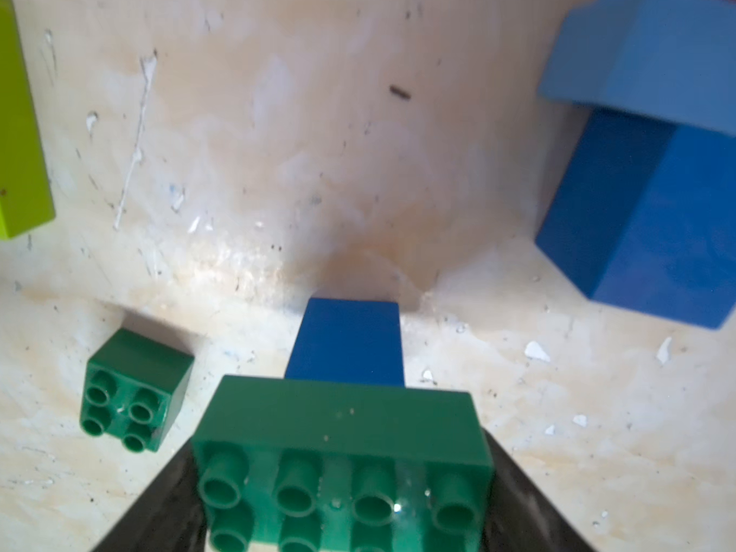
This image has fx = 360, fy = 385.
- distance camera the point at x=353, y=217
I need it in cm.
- 11.7 centimeters.
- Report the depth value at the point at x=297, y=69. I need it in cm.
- 9.8 centimeters.
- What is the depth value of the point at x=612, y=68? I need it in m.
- 0.071 meters.
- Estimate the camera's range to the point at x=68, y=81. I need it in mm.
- 99 millimeters.
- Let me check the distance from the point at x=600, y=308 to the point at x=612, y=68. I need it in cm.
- 8.1 centimeters.
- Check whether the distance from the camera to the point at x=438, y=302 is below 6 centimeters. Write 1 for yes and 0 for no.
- 0
